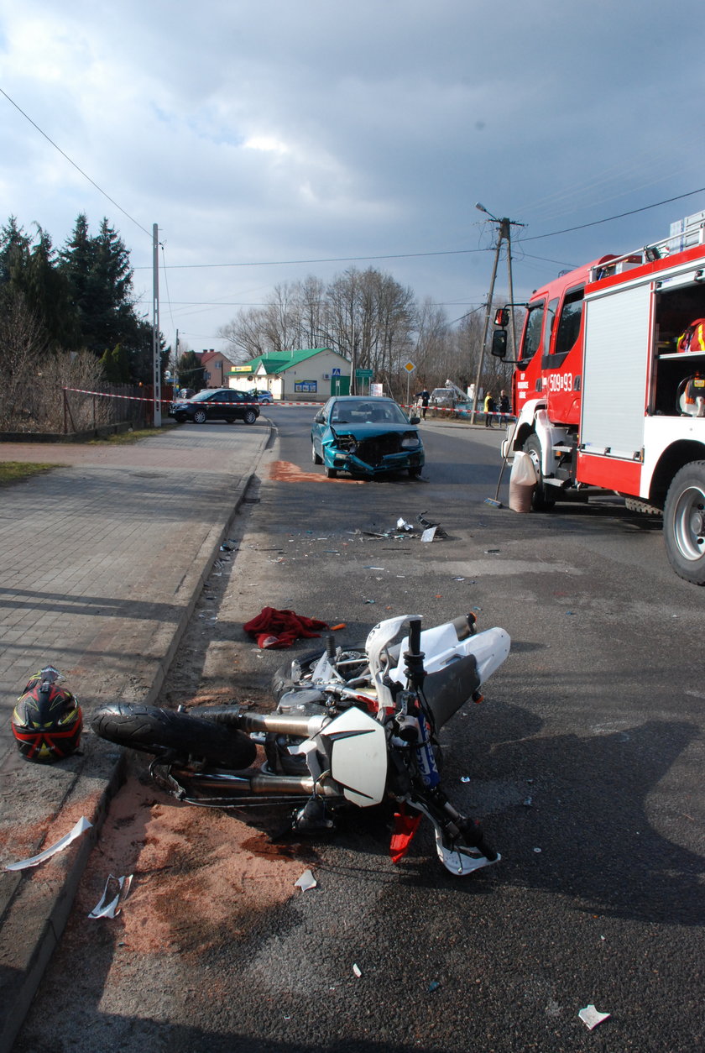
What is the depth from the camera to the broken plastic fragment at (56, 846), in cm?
290.2
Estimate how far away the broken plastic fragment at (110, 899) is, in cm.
280.5
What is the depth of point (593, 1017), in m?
2.266
